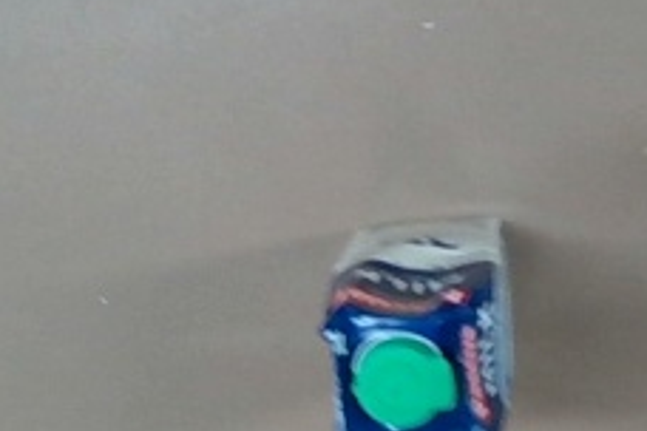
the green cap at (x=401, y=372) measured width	3.7 centimetres
